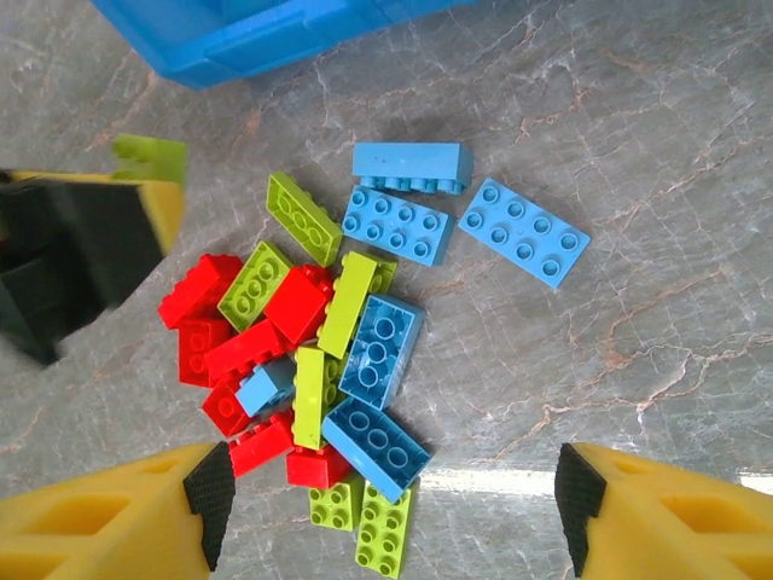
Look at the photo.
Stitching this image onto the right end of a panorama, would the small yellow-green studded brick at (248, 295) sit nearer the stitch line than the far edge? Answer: yes
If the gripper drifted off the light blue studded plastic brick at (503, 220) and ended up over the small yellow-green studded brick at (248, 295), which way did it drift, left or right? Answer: left
